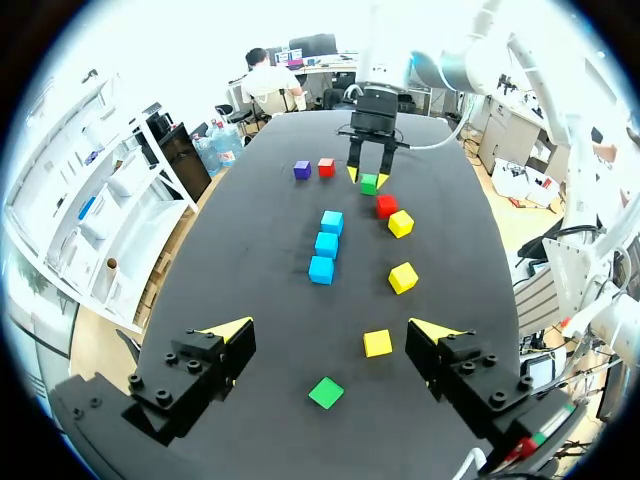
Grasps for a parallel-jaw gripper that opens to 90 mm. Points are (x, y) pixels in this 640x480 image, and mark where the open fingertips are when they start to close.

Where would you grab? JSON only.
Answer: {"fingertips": [[382, 223], [411, 238]]}

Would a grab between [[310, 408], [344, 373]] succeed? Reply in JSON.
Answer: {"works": true}

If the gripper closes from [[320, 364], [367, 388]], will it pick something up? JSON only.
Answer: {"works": false, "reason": "slips"}

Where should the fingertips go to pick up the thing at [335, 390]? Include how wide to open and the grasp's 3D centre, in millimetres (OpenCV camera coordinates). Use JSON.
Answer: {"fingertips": [[313, 379], [343, 403]], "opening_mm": 52, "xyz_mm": [-2, 190, 224]}

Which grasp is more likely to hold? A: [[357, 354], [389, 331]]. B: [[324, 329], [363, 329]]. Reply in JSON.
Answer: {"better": "A", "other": "finger_hits_object"}

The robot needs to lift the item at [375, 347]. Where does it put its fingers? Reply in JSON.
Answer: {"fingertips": [[356, 347], [395, 342]]}

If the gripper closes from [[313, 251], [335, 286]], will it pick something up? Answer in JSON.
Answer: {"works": false, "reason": "blocked"}

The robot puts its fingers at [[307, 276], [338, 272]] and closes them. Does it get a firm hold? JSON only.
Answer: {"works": true}

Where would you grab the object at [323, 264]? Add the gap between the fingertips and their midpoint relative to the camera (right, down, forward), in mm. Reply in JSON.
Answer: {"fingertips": [[306, 272], [340, 274]], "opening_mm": 53, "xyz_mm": [-10, 44, 322]}

